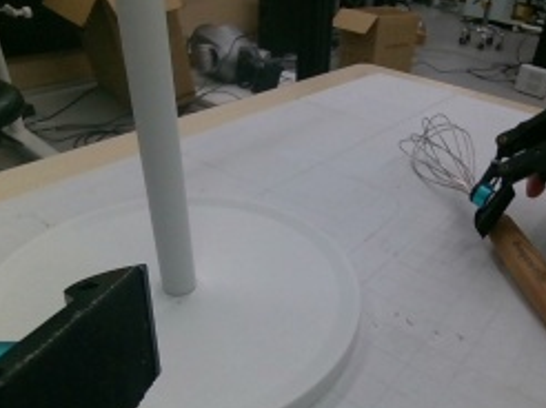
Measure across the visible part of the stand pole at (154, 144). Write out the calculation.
True size ≈ 1.8 cm
Edges: (139, 146), (179, 141)
Size in pixels = √((179 - 139)² + (146 - 141)²) = 40 px
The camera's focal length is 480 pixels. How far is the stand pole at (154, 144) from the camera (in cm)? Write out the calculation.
Depth = focal length × true size / size in pixels = 480 × 1.8 / 40 = 21.6 cm
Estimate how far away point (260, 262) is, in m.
0.305
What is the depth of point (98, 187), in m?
0.387
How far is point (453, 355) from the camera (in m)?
0.271
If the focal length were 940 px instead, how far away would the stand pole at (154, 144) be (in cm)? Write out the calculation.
Depth = focal length × true size / size in pixels = 940 × 1.8 / 40 = 42.3 cm
